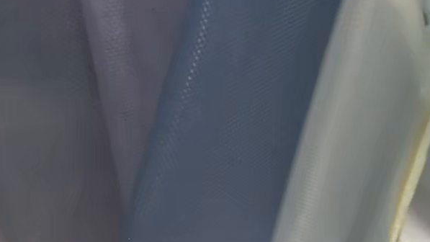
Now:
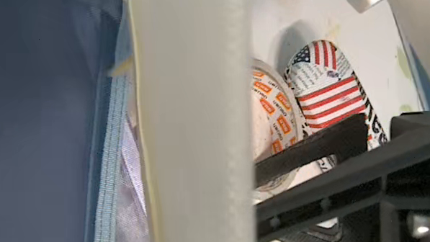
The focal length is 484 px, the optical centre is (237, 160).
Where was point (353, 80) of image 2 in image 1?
out of view
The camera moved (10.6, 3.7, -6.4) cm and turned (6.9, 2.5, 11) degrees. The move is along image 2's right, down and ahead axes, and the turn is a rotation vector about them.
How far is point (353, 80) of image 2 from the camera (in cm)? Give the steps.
Match in image 1: out of view, so can't triangulate
Depth ≈ 38.2 cm
